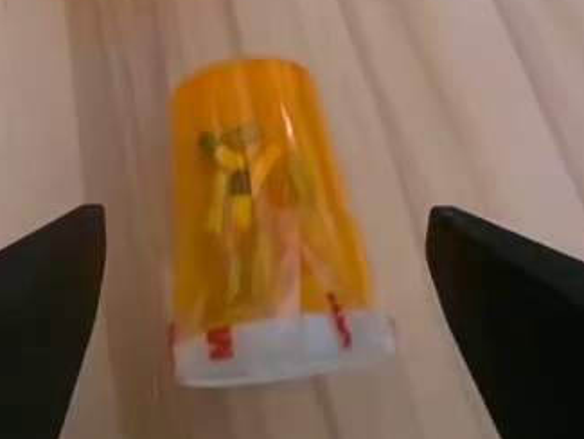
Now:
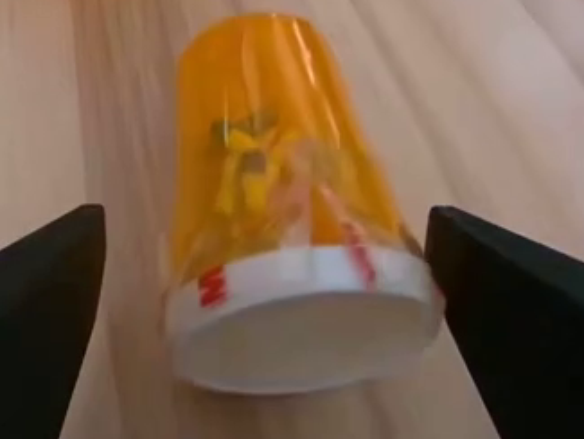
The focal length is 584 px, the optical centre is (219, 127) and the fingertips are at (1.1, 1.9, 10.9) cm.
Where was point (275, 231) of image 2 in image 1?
[271, 297]
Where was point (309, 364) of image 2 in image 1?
[292, 371]
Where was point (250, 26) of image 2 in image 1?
[248, 67]
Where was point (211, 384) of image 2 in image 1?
[207, 382]
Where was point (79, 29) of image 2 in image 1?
[74, 17]
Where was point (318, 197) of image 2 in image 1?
[307, 266]
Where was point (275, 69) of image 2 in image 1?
[268, 106]
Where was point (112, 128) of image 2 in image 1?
[107, 126]
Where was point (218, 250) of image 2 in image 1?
[223, 305]
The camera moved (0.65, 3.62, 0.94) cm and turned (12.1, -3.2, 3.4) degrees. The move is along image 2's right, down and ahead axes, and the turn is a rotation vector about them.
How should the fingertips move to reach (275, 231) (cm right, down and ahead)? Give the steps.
Same point in image 1: (271, 297)
Lens distortion: small
Corrected for the turn = (271, 297) rotated by (-12.1, 3.2, -3.4) degrees = (325, 439)
Shift in y = 439 - 231 = 208 px
Pixels from centre = 439 - 127 = 312 px
Depth = (focal length * move down - pixels from centre * move ahead) / shift = (584 * 3.62 - 312 * 0.94) / 208 = (2114.08 - 293.28) / 208 = 1820.8 / 208 = 8.8 cm
Right of the camera = (x - centre x) * depth / focal length = (275 - 219) * 8.8 / 584 = 0.8 cm
Down from the camera = (y - centre y) * depth / focal length = (231 - 127) * 8.8 / 584 = 1.6 cm
From the fingertips = (right, down, depth) - fingertips = (0.8, 1.6, 8.8) - (1.1, 1.9, 10.9) = (-0.3, -0.3, -2.1) cm
Would closing now pinch that exact spot? maybe
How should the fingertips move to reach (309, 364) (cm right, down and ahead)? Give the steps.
Same point in image 1: (292, 371)
Lens distortion: small
Corrected for the turn = (292, 371) rotated by (-12.1, 3.2, -3.4) degrees = (357, 529)
Shift in y = 529 - 364 = 165 px
Pixels from centre = 529 - 127 = 402 px
Depth = (focal length * move down - pixels from centre * move ahead) / shift = (584 * 3.62 - 402 * 0.94) / 165 = (2114.08 - 377.88) / 165 = 1736.2 / 165 = 10.5 cm
Right of the camera = (x - centre x) * depth / focal length = (309 - 219) * 10.5 / 584 = 1.6 cm
Down from the camera = (y - centre y) * depth / focal length = (364 - 127) * 10.5 / 584 = 4.3 cm
From the fingertips = (right, down, depth) - fingertips = (1.6, 4.3, 10.5) - (1.1, 1.9, 10.9) = (0.5, 2.4, -0.4) cm
Would closing now pinch that exact spot? no
